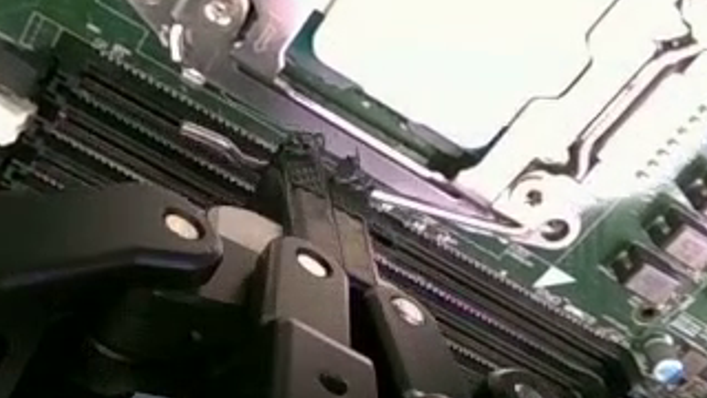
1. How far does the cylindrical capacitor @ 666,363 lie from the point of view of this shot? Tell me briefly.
From where the picture was taken, the cylindrical capacitor @ 666,363 is about 0.186 m away.
